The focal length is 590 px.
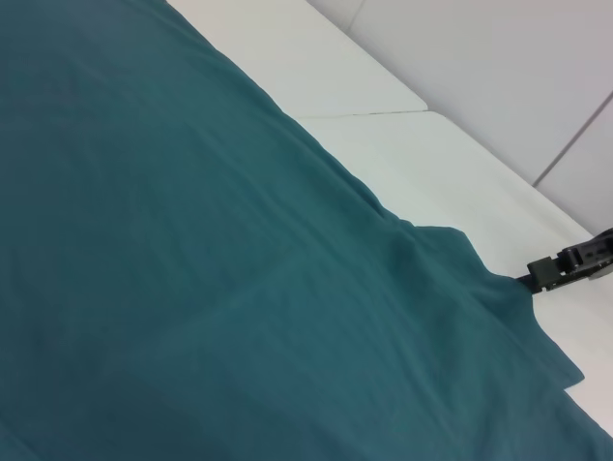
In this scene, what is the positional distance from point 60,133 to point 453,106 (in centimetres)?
60.9

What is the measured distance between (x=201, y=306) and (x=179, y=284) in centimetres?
1.9

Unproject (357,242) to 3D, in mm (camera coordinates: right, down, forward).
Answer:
(41, 10, 478)

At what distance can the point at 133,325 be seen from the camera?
0.311 meters

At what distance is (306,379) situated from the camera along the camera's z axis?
13.47 inches

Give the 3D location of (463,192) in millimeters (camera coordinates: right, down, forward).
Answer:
(180, -44, 680)

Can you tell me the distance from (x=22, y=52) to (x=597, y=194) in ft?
2.209

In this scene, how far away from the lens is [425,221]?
0.577 meters

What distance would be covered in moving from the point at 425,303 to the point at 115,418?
25.8 centimetres

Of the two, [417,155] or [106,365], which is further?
[417,155]

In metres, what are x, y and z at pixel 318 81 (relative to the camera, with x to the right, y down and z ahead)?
(0.015, -0.183, 0.727)

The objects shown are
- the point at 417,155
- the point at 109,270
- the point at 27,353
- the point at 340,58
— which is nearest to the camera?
the point at 27,353

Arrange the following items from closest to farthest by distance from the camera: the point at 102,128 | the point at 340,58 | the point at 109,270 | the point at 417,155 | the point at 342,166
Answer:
the point at 109,270
the point at 102,128
the point at 342,166
the point at 417,155
the point at 340,58

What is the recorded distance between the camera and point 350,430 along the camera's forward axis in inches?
12.95

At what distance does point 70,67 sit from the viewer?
46.9 cm

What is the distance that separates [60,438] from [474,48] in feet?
2.466

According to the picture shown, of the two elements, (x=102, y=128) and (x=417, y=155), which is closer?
(x=102, y=128)

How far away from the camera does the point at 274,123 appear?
1.859 ft

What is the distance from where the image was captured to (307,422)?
31.9 cm

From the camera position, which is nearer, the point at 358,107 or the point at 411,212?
the point at 411,212

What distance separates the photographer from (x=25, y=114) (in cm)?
40.0

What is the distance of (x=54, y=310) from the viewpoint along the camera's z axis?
0.968 feet

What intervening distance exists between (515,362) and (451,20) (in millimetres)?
561
